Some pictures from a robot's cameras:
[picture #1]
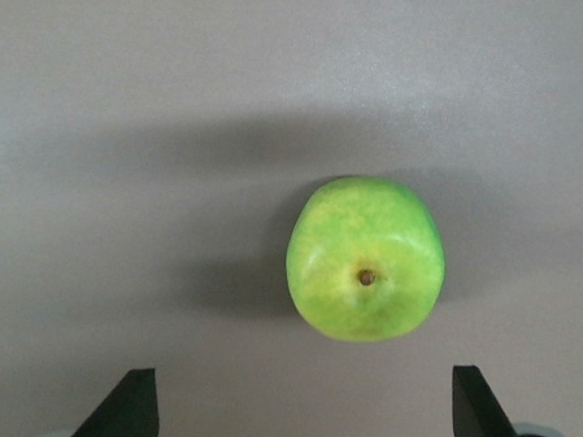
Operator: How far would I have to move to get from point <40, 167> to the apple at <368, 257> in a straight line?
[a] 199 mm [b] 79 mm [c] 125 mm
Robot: a
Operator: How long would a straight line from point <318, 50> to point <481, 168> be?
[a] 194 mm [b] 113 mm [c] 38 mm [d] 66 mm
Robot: b
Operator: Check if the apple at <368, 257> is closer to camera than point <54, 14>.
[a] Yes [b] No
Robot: a
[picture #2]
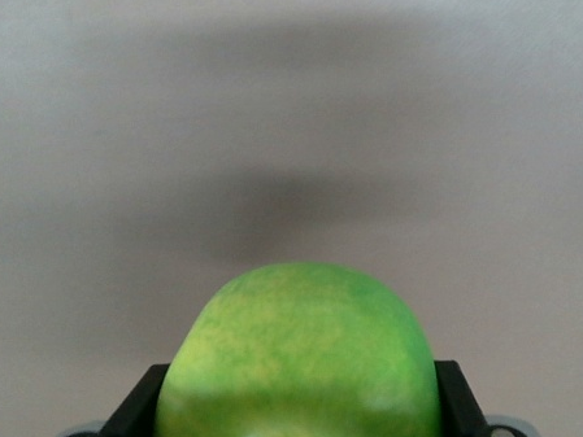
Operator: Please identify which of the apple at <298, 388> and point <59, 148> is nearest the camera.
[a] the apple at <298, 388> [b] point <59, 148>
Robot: a
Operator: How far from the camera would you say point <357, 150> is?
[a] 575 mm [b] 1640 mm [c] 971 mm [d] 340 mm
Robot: d
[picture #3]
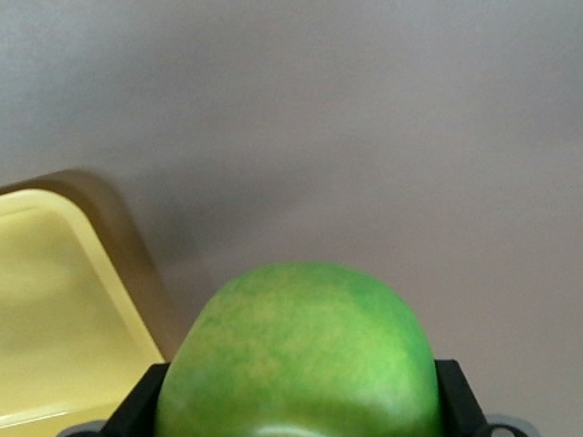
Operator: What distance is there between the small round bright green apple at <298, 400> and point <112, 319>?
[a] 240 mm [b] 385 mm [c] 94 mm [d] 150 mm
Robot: b
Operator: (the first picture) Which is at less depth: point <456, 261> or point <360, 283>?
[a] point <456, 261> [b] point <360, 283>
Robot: b
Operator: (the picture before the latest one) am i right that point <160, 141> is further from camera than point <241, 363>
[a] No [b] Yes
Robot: b
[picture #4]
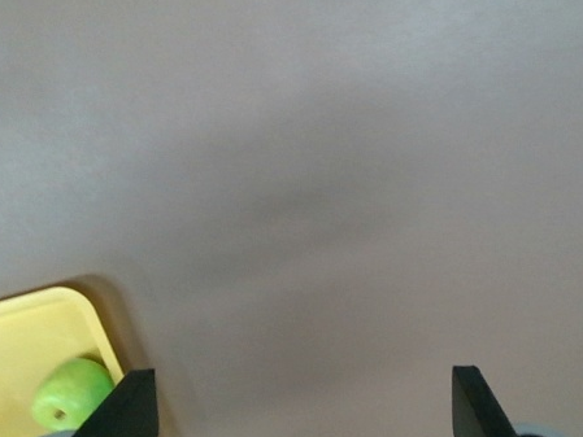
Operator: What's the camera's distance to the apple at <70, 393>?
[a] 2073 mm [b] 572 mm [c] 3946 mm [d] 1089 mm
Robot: b
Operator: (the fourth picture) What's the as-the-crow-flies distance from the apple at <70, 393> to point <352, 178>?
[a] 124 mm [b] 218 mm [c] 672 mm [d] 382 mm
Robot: d
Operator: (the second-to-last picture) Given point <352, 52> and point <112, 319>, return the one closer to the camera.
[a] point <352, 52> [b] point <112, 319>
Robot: a
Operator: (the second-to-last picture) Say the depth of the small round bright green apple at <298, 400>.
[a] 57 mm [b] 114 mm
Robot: b
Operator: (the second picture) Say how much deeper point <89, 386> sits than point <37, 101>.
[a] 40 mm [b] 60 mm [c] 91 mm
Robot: c
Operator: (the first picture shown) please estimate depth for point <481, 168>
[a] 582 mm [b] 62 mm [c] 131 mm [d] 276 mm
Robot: d
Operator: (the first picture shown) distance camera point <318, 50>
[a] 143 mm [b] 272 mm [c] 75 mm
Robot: b
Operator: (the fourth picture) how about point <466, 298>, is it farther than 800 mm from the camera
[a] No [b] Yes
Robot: a
